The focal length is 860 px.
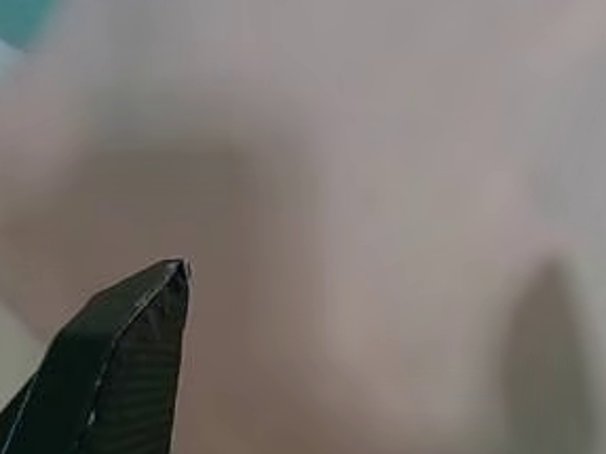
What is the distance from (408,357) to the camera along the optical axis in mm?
157

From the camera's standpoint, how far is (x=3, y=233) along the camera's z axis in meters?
0.21

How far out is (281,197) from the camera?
0.17m

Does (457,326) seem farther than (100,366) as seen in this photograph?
Yes

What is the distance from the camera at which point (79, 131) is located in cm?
19.6

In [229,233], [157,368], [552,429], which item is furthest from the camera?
[229,233]

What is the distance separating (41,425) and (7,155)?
0.14 metres

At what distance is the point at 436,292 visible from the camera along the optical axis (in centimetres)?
15.7

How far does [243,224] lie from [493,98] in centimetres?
5.5

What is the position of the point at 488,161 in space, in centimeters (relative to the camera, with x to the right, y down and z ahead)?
(3.5, -1.2, 15.9)

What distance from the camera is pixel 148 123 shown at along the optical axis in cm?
18.6

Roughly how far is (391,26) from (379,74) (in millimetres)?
11

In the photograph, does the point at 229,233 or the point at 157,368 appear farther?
the point at 229,233

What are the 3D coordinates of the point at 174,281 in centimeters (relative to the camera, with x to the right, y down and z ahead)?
(-1.6, 0.7, 10.9)

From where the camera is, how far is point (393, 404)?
6.23 inches

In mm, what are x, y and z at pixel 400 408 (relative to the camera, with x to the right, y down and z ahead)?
(18, 33, 158)

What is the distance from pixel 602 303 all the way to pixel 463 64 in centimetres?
5.3

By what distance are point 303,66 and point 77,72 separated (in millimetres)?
57

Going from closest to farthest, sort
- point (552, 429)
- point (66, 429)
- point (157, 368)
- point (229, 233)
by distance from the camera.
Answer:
point (66, 429) → point (157, 368) → point (552, 429) → point (229, 233)

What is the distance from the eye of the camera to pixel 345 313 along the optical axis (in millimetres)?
163

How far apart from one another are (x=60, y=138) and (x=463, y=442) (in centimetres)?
11.2

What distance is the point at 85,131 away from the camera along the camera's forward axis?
19.5 centimetres
